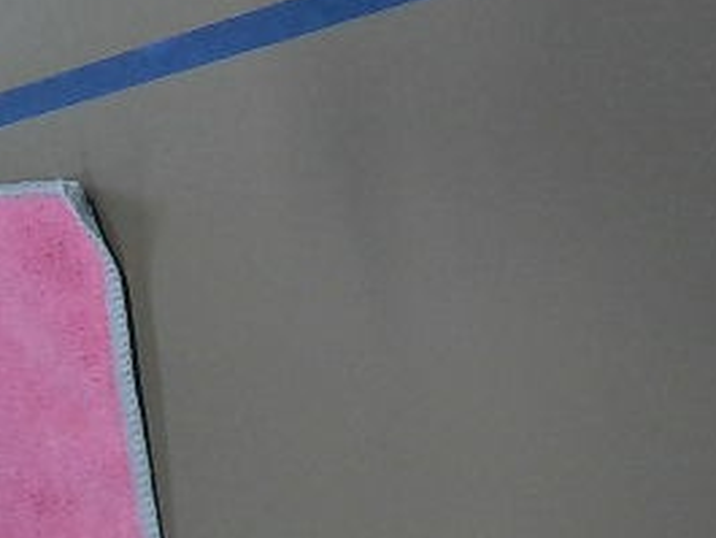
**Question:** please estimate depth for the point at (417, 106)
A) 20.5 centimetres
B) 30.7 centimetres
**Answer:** B

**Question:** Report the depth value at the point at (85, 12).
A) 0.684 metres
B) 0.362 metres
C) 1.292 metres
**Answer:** B

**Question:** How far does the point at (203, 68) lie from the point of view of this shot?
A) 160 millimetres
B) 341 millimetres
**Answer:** B

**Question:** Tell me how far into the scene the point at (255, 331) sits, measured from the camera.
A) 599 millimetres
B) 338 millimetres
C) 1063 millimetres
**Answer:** B

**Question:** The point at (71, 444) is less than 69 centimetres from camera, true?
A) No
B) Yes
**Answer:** B

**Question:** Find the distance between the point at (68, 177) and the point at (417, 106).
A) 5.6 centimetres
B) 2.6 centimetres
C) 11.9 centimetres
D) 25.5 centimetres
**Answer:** C

